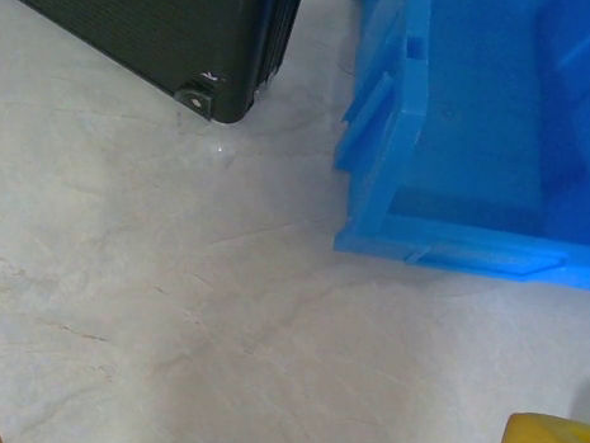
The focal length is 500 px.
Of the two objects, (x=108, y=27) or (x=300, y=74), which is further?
(x=300, y=74)

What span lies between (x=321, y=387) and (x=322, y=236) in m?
0.088

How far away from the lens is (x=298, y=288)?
0.289 meters

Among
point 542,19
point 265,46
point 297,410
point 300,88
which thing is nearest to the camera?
point 265,46

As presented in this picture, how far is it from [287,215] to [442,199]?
99 mm

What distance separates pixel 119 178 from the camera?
287 millimetres

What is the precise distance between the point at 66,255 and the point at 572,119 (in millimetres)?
314

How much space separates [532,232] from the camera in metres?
0.328

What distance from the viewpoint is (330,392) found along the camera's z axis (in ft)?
0.899

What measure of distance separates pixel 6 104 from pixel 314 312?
0.724 ft

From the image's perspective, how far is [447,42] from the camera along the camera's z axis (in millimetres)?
364

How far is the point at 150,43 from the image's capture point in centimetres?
25.5

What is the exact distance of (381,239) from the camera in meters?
0.250

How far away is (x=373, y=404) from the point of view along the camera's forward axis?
27.7 cm

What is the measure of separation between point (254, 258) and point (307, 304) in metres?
0.040

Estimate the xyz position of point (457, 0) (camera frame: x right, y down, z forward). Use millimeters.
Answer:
(115, -157, 376)

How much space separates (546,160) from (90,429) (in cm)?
32.2

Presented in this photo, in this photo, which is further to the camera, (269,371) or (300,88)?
(300,88)

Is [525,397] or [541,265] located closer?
[541,265]

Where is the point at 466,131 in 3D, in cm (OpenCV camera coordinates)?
(11.2, -5.9, 34.5)

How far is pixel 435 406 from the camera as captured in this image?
284 mm

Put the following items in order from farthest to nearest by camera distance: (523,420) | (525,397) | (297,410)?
(525,397) → (297,410) → (523,420)

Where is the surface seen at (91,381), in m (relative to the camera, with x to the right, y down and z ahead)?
(-0.107, 0.084, 0.249)
